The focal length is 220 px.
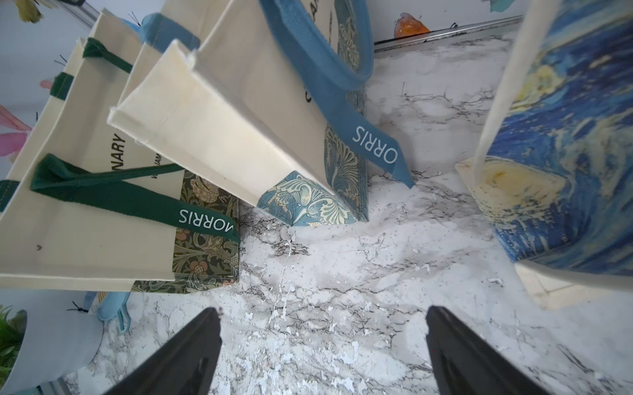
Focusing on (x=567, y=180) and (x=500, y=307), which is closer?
(x=567, y=180)

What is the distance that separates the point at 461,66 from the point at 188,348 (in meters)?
0.40

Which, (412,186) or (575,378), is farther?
(412,186)

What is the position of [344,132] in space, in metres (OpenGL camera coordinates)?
(0.033, 0.073, -0.271)

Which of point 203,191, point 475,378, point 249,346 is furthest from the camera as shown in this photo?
point 203,191

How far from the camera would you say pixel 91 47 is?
0.877 ft

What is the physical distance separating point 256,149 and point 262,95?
69mm

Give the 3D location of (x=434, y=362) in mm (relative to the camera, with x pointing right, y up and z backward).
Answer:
(47, -63, -90)

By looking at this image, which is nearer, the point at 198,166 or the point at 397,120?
the point at 198,166

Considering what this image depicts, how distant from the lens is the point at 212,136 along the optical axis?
183mm

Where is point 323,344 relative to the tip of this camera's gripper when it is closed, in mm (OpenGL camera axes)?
(6, -118, -175)

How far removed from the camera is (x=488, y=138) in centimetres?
16.1

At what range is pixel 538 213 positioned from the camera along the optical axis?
0.20 m

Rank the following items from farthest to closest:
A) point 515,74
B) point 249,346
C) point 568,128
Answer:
point 249,346, point 568,128, point 515,74

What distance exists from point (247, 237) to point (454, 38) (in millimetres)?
436

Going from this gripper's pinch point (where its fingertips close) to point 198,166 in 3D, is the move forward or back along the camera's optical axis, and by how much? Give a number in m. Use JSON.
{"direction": "forward", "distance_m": 0.096}

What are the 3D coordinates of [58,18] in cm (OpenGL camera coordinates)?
(-56.7, 36.1, -48.2)

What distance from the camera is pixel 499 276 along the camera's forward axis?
218 millimetres

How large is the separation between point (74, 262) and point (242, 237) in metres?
0.20

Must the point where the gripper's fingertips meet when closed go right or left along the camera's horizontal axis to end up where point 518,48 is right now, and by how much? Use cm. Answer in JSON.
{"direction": "right", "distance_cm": 8.3}

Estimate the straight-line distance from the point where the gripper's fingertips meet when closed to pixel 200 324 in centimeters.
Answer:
4.7

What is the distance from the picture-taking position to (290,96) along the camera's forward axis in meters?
0.18

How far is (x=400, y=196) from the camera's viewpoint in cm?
28.8

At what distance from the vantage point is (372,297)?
10.33 inches

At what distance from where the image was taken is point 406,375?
0.23m

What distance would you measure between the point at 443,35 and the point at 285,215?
0.36 metres

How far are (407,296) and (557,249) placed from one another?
0.441 ft
